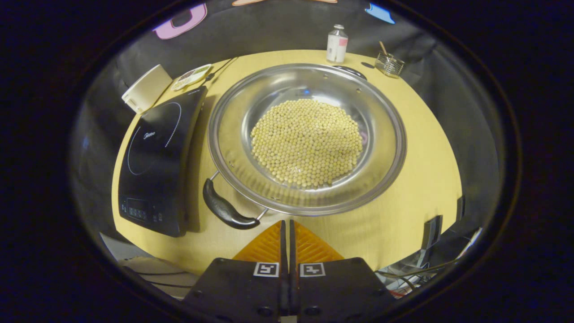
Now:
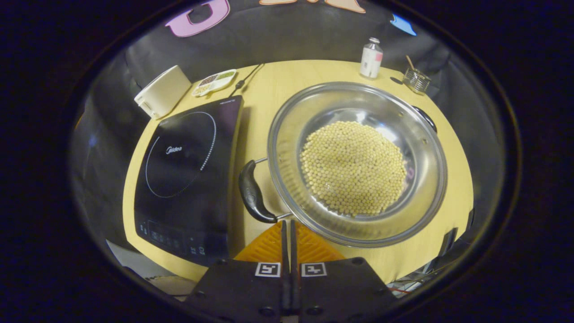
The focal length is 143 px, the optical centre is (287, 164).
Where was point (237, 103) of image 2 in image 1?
[201, 92]
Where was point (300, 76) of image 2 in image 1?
[265, 65]
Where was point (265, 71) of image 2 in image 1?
[237, 63]
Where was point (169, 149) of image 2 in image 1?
[146, 134]
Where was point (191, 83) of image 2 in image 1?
[172, 79]
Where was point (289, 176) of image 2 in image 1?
[225, 145]
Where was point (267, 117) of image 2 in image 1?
hidden
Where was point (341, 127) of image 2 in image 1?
[290, 105]
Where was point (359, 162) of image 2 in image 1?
[304, 135]
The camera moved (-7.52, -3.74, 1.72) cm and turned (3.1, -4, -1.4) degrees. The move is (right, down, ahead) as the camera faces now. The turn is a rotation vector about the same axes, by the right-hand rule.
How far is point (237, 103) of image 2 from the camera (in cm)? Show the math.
Match in image 1: (201, 92)
Lens distortion: too large to triangulate
Depth by eye ≈ 24.6 cm
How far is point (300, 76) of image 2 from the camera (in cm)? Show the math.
Match in image 1: (265, 65)
Lens distortion: too large to triangulate
Depth by eye ≈ 36.4 cm
